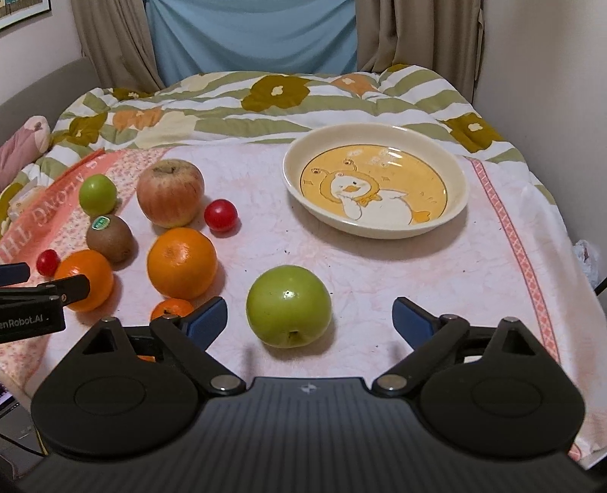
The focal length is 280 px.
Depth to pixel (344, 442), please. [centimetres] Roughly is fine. The distance from the camera to pixel (344, 442) is 4 centimetres.
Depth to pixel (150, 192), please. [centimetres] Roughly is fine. The distance from the camera to pixel (150, 192) is 23 centimetres.
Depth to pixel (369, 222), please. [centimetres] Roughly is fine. The distance from the camera to pixel (369, 222) is 26 centimetres.
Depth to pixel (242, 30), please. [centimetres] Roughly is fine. The distance from the camera to pixel (242, 30) is 120 centimetres.
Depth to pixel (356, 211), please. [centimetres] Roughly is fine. The distance from the camera to pixel (356, 211) is 27 centimetres.
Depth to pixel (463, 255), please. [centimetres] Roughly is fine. The distance from the camera to pixel (463, 255) is 23 centimetres.
